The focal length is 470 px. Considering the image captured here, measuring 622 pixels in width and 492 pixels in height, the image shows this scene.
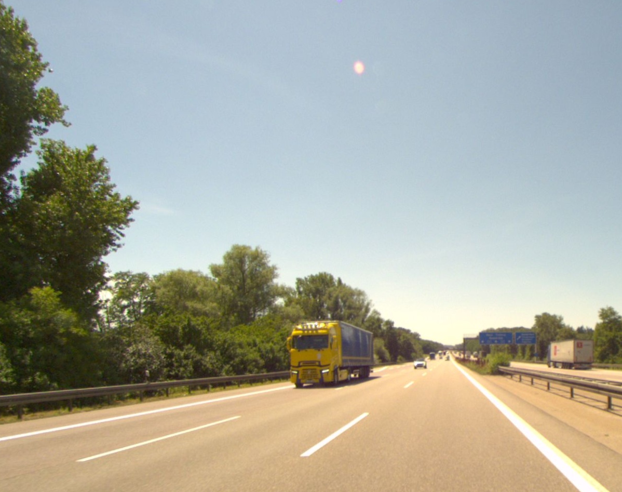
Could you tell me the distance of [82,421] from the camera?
643 inches

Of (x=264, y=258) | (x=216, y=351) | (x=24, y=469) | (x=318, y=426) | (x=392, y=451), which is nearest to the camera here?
(x=392, y=451)

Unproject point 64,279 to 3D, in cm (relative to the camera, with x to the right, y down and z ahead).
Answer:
(-1118, 197, 2709)

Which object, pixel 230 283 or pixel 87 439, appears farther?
pixel 230 283

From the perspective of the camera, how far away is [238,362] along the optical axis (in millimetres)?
36024

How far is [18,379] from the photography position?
20.2 m

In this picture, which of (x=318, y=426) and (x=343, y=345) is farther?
(x=343, y=345)

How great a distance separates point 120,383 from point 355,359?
15.1 metres

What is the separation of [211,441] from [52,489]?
3487 mm

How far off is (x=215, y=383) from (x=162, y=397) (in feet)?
9.10

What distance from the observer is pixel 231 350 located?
120 feet

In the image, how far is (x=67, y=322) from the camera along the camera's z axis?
2311 cm

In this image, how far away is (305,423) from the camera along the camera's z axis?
40.9ft

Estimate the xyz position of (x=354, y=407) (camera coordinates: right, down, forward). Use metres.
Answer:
(1.46, 5.39, 15.77)

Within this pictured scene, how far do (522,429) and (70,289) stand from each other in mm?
25101

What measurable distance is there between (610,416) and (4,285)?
26.3m

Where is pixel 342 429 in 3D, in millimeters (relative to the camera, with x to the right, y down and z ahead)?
(708, 4248, 10873)

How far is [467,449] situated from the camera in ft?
24.2

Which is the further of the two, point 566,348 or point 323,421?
point 566,348

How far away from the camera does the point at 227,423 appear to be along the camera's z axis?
44.2 ft

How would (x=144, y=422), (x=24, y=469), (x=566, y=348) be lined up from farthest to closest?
(x=566, y=348) > (x=144, y=422) > (x=24, y=469)

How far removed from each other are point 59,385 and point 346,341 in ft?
51.9

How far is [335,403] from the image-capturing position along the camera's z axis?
57.6 feet
